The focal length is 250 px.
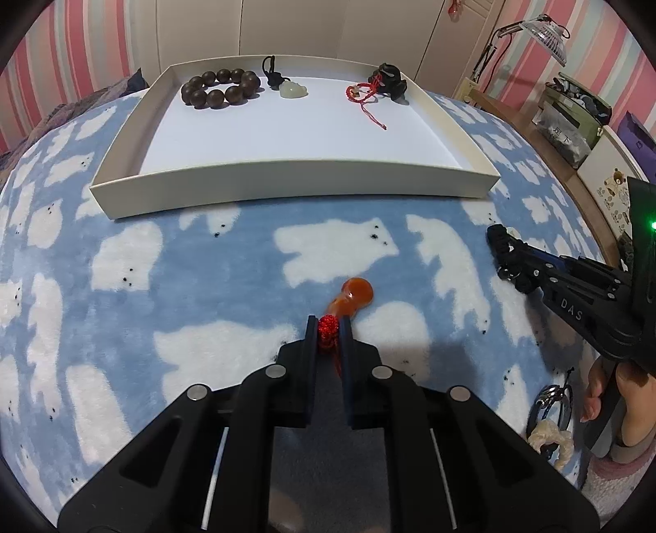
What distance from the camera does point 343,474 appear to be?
0.091 m

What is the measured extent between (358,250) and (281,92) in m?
0.207

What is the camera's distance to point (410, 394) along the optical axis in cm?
6.3

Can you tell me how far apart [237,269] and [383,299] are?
84mm

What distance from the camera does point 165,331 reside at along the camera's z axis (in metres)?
0.108

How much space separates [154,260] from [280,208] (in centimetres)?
8.7

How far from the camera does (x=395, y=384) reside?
0.221ft

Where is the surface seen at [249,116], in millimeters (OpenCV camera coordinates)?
(-75, -139, 206)

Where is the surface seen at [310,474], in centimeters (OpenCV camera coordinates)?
(-0.8, 10.1, 8.9)

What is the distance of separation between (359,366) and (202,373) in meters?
0.077

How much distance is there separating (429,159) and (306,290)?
189 millimetres

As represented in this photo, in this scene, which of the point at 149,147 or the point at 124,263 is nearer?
the point at 124,263

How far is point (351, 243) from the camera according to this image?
0.515ft

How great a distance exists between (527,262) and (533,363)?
8.2 centimetres

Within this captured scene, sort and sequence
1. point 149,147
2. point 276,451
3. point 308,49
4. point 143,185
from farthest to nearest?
point 308,49
point 149,147
point 143,185
point 276,451

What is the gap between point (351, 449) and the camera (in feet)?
0.323

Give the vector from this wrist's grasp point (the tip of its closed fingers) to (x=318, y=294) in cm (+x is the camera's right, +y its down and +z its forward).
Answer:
(-0.5, -1.7, 0.6)

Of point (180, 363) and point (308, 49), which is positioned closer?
point (180, 363)

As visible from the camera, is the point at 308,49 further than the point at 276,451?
Yes

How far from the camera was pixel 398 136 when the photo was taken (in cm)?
23.5

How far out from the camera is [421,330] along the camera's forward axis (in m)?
0.137

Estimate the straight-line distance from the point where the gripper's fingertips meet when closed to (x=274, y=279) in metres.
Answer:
0.039

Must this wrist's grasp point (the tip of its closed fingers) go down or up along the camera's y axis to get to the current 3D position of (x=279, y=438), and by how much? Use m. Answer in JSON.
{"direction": "down", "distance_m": 0.048}

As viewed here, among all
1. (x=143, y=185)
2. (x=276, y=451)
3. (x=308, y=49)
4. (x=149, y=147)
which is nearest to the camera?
(x=276, y=451)

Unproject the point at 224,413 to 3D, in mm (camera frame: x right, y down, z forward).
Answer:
(-31, 45, 61)

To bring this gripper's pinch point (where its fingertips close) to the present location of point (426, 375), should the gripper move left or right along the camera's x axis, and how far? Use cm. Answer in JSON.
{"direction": "right", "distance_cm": 5.6}

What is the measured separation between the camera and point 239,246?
141 mm
